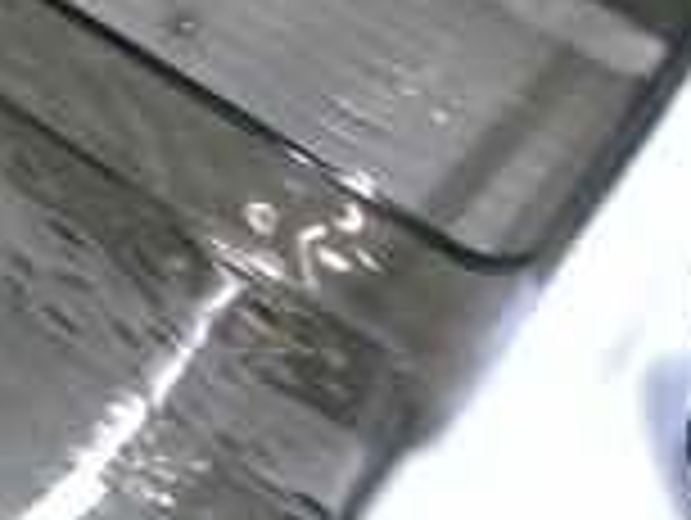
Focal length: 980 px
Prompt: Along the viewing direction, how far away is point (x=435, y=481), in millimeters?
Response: 222 millimeters

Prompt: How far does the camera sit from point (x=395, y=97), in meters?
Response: 0.29 meters

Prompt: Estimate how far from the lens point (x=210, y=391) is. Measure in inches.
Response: 8 inches

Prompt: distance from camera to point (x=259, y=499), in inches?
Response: 8 inches

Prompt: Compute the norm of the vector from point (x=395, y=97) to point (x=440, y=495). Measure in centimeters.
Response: 12 centimeters

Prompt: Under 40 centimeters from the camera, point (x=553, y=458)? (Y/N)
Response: Y

